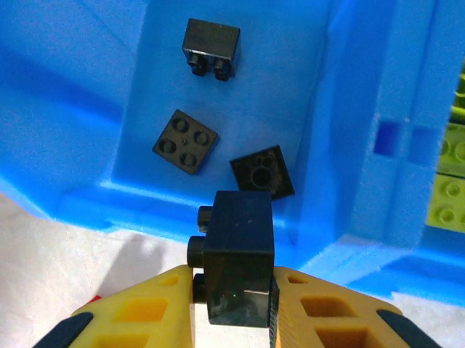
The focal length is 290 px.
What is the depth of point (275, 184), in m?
0.181
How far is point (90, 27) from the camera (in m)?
0.150
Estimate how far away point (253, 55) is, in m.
0.198
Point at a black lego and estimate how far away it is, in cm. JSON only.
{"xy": [236, 254], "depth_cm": 7.7}
